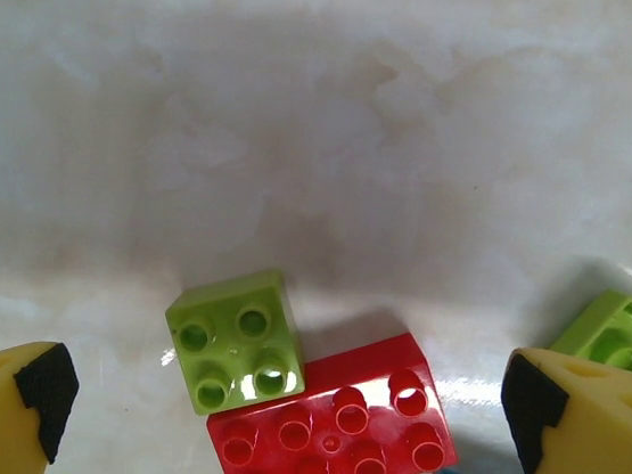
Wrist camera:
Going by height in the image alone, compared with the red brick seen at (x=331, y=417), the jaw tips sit higher.
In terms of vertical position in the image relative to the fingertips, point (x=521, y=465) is further down.
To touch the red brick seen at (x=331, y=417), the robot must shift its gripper 1.3 cm right, 3.7 cm down and 1.7 cm forward.
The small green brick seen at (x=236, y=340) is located 3.1 cm from the end effector's fingertips.
